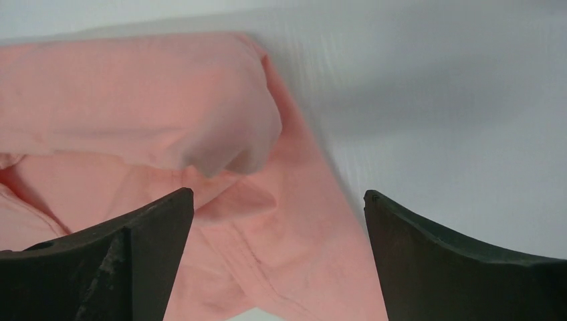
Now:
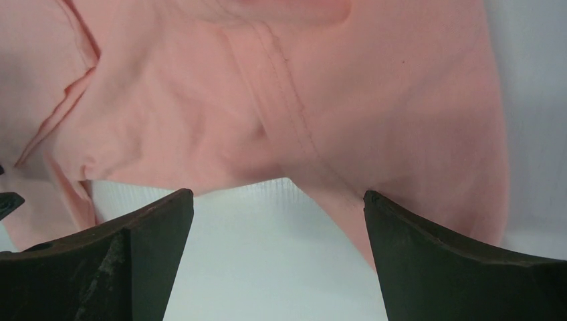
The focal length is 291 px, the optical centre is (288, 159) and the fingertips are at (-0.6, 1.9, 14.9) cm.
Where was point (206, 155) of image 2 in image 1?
[192, 304]
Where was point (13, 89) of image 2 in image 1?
out of view
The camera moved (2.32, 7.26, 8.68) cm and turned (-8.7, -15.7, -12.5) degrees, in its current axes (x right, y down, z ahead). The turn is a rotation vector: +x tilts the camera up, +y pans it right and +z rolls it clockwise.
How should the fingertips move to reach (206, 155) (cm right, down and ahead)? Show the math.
Same point in image 1: (192, 304)
Lens distortion: small
Corrected for the turn = (192, 304) rotated by (8.7, 15.7, 12.5) degrees = (256, 233)
Parallax in y = 233 − 155 = 78 px
Pixels from centre = 233 − 159 = 74 px
Depth = (focal length × move down − pixels from centre × move ahead) ÷ parallax = (291 × 7.26 − 74 × 8.68) ÷ 78 = (2112.66 − 642.32) ÷ 78 = 1470.34 ÷ 78 = 18.9 cm
Right of the camera = (x − centre x) × depth ÷ focal length = (206 − 288) × 18.9 ÷ 291 = -5.3 cm
Down from the camera = (y − centre y) × depth ÷ focal length = (155 − 159) × 18.9 ÷ 291 = -0.3 cm
From the fingertips = (right, down, depth) − fingertips = (-5.3, -0.3, 18.9) − (-0.6, 1.9, 14.9) = (-4.7, -2.2, 4.0) cm
If I closed now, would that point be between the fingertips? no
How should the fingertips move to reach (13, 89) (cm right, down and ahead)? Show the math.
Same point in image 1: out of view, so can't triangulate
Estimated depth ≈ 24.8 cm
Right of the camera ≈ -23.8 cm
Down from the camera ≈ -6.0 cm
From the fingertips = (right, down, depth) − fingertips = (-23.8, -6.0, 24.8) − (-0.6, 1.9, 14.9) = (-23.2, -7.9, 9.9) cm
If I closed now, would that point be between the fingertips? no
